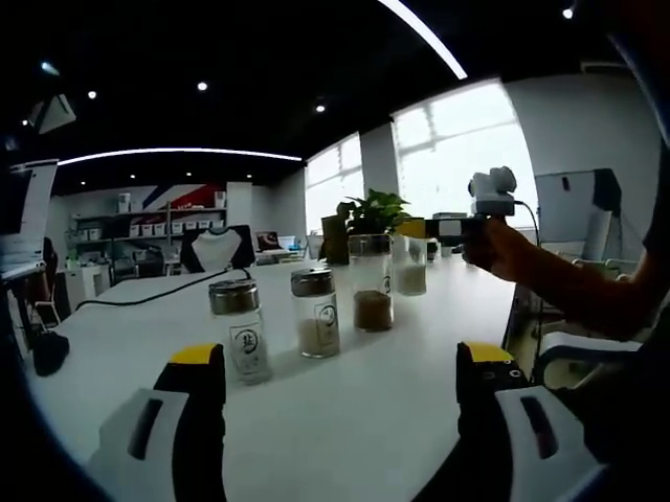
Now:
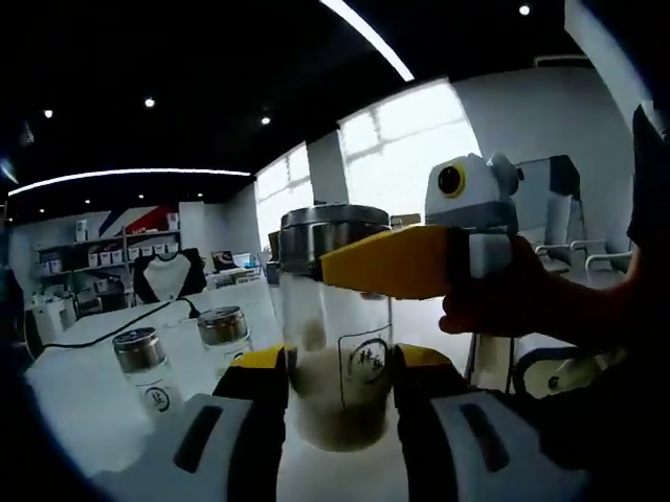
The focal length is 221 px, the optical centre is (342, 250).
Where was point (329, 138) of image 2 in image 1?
[382, 130]
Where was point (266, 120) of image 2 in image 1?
[321, 108]
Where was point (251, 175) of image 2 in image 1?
[302, 160]
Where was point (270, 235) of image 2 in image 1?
[324, 219]
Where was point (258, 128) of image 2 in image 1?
[312, 115]
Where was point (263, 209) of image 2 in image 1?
[312, 195]
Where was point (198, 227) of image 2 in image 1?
[245, 207]
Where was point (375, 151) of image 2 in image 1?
[427, 146]
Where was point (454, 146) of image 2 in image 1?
[504, 149]
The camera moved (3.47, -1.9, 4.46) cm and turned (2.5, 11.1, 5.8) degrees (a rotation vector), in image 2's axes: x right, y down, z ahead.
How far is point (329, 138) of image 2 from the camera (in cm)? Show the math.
Same point in image 1: (382, 130)
Lens distortion: too large to triangulate
Depth by eye ≈ 289.7 cm
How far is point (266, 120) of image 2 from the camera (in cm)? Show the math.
Same point in image 1: (321, 108)
Lens distortion: too large to triangulate
Depth by eye ≈ 232.2 cm
